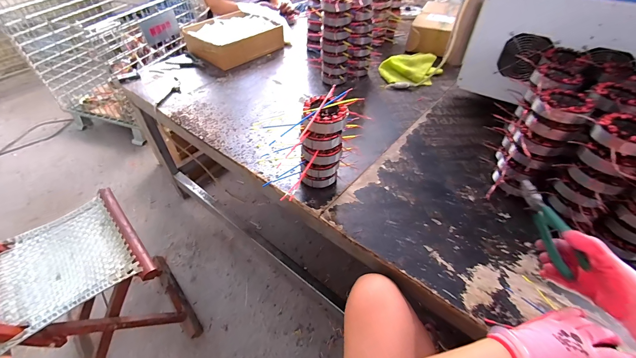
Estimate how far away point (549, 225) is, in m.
0.423
